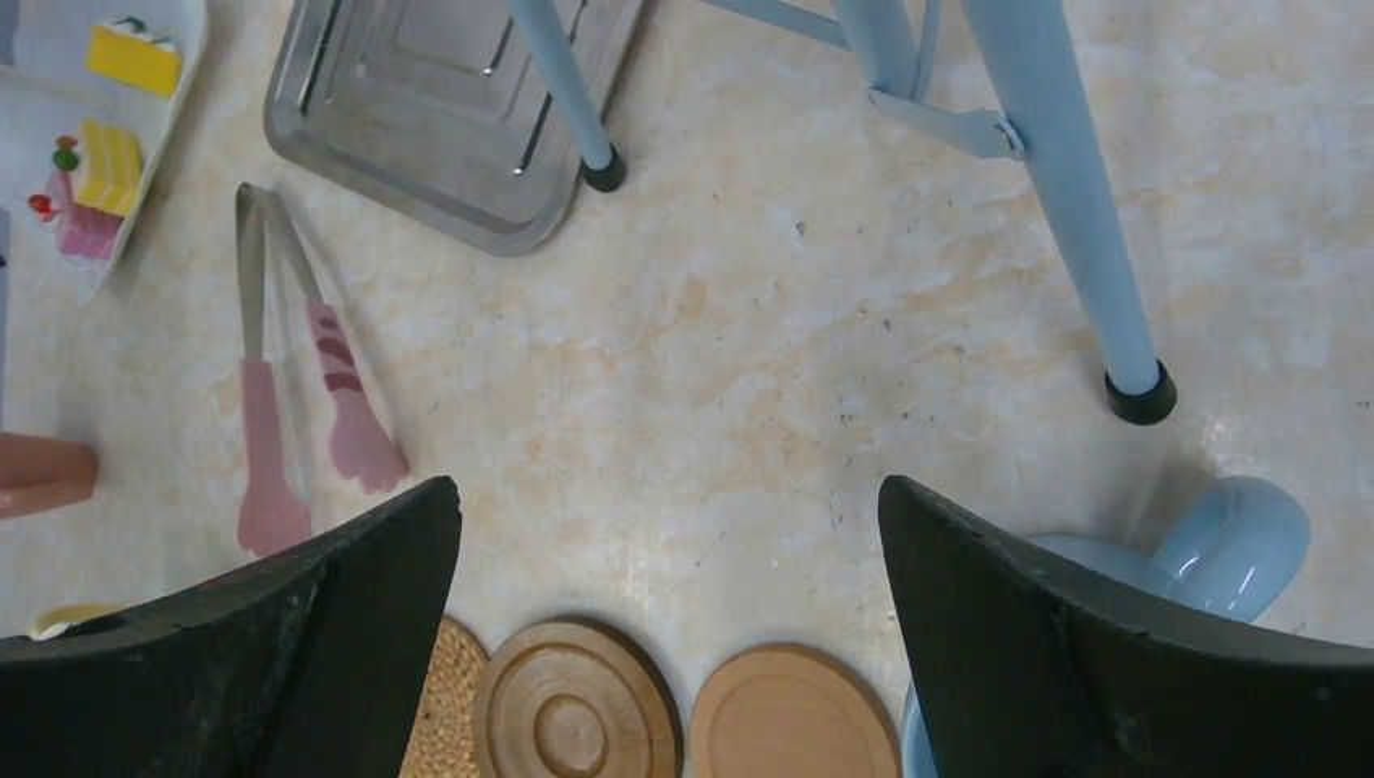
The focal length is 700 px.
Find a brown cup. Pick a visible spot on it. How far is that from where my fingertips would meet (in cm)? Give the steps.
Where the fingertips would meet: at (668, 490), depth ~ 14.9 cm
Brown cup: at (49, 469), depth ~ 50.7 cm
Ahead = object depth - fingertip depth = 50.7 - 14.9 = 35.8 cm
Right of the fingertips ~ -46.4 cm
Down from the fingertips ~ 3.5 cm
Distance = sqrt(ahead**2 + right**2 + down**2) = sqrt(35.8**2 + (-46.4)**2 + 3.5**2) = 58.7 cm
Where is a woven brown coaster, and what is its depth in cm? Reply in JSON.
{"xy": [451, 749], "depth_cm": 36.8}
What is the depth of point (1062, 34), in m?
0.113
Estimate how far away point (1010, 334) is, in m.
0.263
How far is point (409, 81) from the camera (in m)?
0.408
